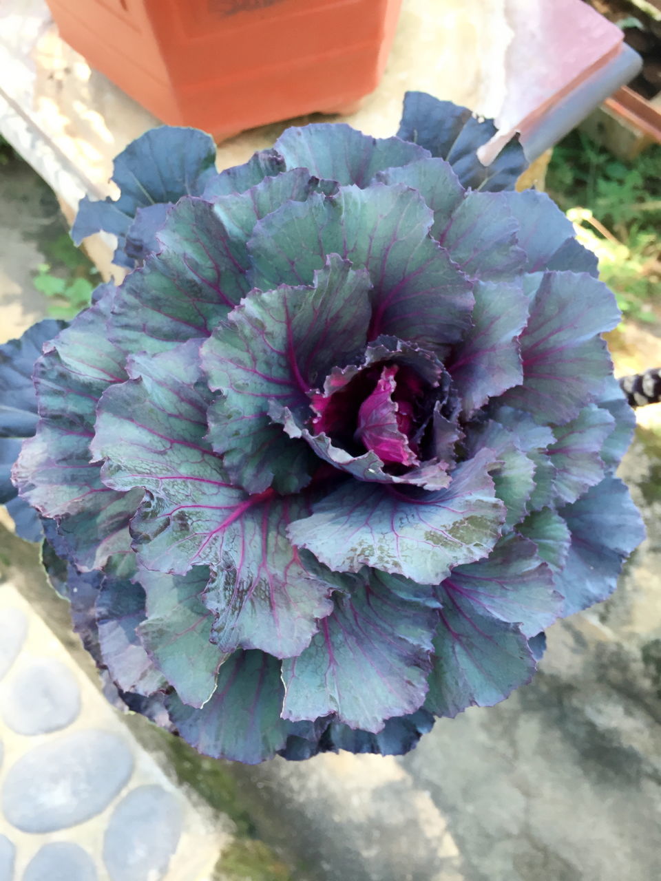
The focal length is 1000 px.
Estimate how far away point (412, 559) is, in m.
0.427
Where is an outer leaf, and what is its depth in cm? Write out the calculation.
Pixel: (206, 509)
Edge pixels: (127, 383), (296, 652)
Apparent size = √((296 - 127)² + (652 - 383)²) = 318 px
Physical size ≈ 14.2 cm
Depth = focal length × physical size / apparent size = 1000 × 14.2 / 318 = 44.7 cm
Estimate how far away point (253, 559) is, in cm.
45.7
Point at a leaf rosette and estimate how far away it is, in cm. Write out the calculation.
Pixel: (331, 437)
Edge pixels: (242, 760), (432, 99)
Apparent size = √((432 - 242)² + (760 - 99)²) = 688 px
Physical size ≈ 32.7 cm
Depth = focal length × physical size / apparent size = 1000 × 32.7 / 688 = 47.5 cm
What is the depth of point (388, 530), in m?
0.444
